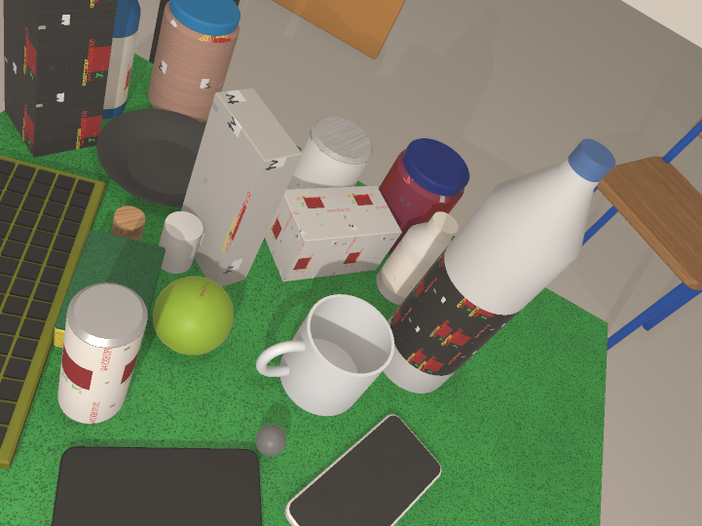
**Question:** whats closer to the camera the box at (x=238, y=182) or the plate at (x=151, y=153)
**Answer:** The box

**Question:** If you measured from the camera, would the cylinder at (x=129, y=222) or the spot at (x=229, y=72) be closer?
**Answer:** The cylinder at (x=129, y=222)

**Question:** Say which is nearer to the lens: the can at (x=332, y=155) or the spot at (x=266, y=357).
**Answer:** The spot at (x=266, y=357)

**Question:** I want to know how far the spot at (x=229, y=525) is from the camera. (Unit: cm)
**Answer:** 50.5 cm

**Question:** From where this photo was taken, how far away is the spot at (x=254, y=21) in cm?
**Answer:** 249.1 cm

**Question:** Determine whether the spot at (x=416, y=320) is positioned farther from the camera than the spot at (x=14, y=419).
**Answer:** Yes

